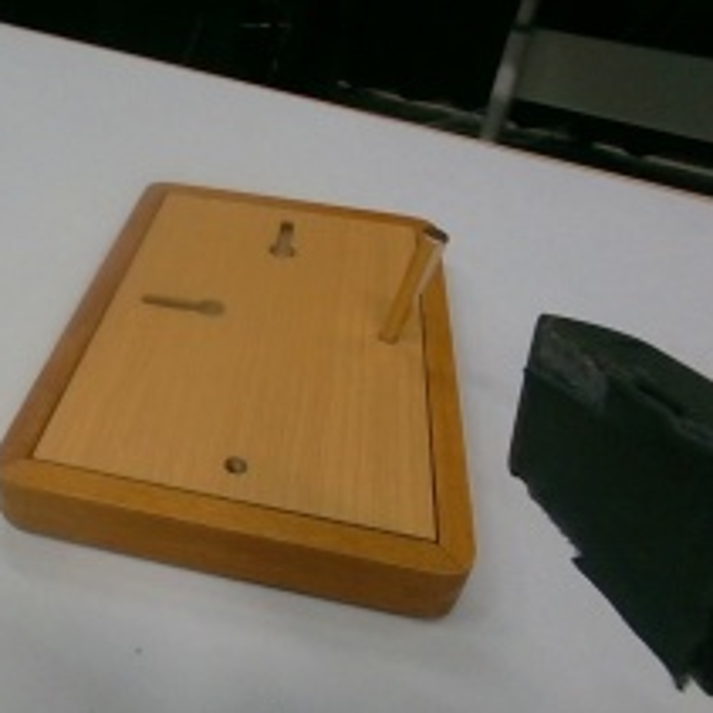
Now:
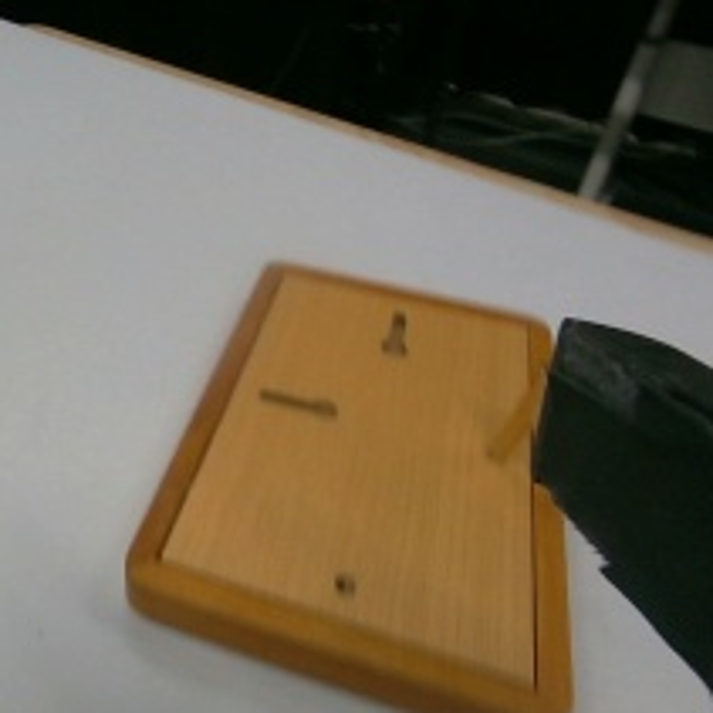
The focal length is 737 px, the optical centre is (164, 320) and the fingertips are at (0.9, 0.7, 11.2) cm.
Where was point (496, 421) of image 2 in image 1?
[385, 307]
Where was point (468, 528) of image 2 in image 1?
[362, 403]
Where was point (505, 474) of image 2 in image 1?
[397, 352]
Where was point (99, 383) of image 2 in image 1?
out of view
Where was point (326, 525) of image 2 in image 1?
[213, 412]
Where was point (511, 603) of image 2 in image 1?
[409, 467]
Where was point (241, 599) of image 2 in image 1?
[123, 488]
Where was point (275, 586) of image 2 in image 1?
[160, 472]
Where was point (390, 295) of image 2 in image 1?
[276, 206]
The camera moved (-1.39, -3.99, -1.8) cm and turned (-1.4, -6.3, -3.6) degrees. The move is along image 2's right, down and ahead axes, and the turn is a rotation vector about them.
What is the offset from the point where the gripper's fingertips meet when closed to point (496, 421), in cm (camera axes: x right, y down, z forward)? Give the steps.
Match in image 1: (385, 307)
Lens distortion: small
Without the rotation = (385, 307) rotated by (1.4, 6.3, 3.6) degrees = (478, 305)
Parallax in y = 305 - 421 = -116 px
Pixels from centre = 305 - 320 = -15 px
Depth = (focal length * move down - pixels from centre * move ahead) / parallax = (737 * (-3.99) - (-15) * (-1.8)) / (-116) = (-2940.63 - 27) / (-116) = -2967.63 / (-116) = 25.6 cm
Right of the camera = (x - centre x) * depth / focal length = (496 - 164) * 25.6 / 737 = 11.5 cm
Down from the camera = (y - centre y) * depth / focal length = (421 - 320) * 25.6 / 737 = 3.5 cm
Offset = (right, down, depth) - fingertips = (11.5, 3.5, 25.6) - (0.9, 0.7, 11.2) = (10.6, 2.8, 14.4) cm
Between the fingers? no
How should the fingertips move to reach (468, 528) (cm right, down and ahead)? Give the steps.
Match in image 1: (362, 403)
Lens distortion: small
Without the rotation = (362, 403) rotated by (1.4, 6.3, 3.6) degrees = (446, 403)
Parallax in y = 403 - 528 = -125 px
Pixels from centre = 403 - 320 = 83 px
Depth = (focal length * move down - pixels from centre * move ahead) / parallax = (737 * (-3.99) - 83 * (-1.8)) / (-125) = (-2940.63 - (-149.4)) / (-125) = -2791.23 / (-125) = 22.3 cm
Right of the camera = (x - centre x) * depth / focal length = (468 - 164) * 22.3 / 737 = 9.2 cm
Down from the camera = (y - centre y) * depth / focal length = (528 - 320) * 22.3 / 737 = 6.3 cm
Offset = (right, down, depth) - fingertips = (9.2, 6.3, 22.3) - (0.9, 0.7, 11.2) = (8.3, 5.6, 11.1) cm
Between the fingers? no
